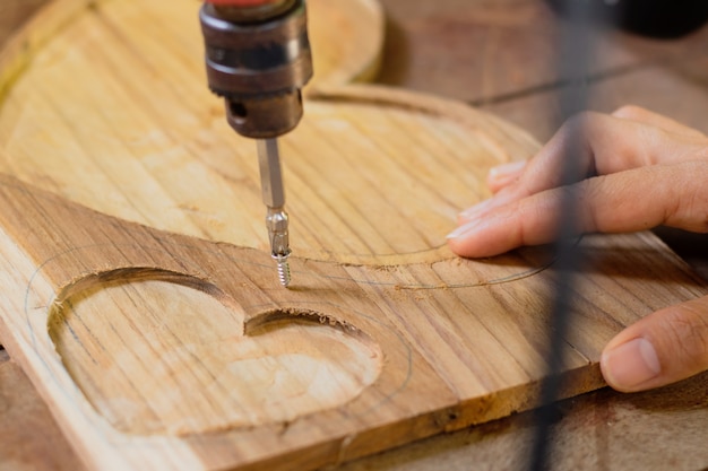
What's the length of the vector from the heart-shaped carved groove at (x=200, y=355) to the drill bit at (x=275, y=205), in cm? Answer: around 5.6 cm
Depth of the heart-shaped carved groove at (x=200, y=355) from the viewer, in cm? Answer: around 45.2 cm
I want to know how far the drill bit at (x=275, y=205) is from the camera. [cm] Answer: around 44.7 cm
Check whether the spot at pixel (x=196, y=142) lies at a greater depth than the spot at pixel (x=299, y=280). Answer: yes
